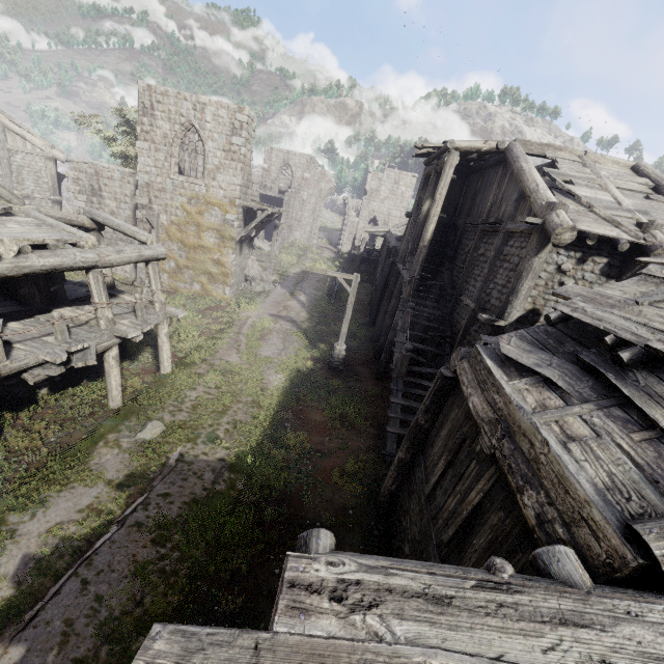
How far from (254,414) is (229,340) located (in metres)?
5.93

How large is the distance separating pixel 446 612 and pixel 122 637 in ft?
20.8

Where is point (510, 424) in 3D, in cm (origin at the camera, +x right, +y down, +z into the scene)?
(245, 127, 455)

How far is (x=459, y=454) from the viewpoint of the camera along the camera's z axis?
582cm

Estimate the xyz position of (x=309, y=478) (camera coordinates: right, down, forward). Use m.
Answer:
(-0.65, 4.27, 9.66)

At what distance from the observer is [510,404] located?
469 centimetres

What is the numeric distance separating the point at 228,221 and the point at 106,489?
648 inches

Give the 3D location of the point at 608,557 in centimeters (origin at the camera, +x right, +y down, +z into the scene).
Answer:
(221, 180, 265)

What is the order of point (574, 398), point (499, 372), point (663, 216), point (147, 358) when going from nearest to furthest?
point (574, 398)
point (499, 372)
point (663, 216)
point (147, 358)

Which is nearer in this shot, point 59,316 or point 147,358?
point 59,316

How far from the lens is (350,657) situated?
74.4 inches

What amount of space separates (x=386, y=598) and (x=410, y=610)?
16 cm

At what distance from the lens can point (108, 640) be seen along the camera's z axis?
540cm

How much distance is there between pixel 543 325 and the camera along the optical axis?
21.4ft

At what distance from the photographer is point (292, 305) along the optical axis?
23.4 meters

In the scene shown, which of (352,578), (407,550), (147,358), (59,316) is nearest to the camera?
(352,578)

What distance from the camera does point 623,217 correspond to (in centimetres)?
927

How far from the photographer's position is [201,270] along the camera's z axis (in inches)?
848

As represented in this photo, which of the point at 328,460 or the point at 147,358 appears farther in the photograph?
the point at 147,358

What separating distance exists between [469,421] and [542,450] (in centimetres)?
200

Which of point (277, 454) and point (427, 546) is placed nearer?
point (427, 546)

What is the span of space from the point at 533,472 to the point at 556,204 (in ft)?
26.0

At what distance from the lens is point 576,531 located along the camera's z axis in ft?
9.87
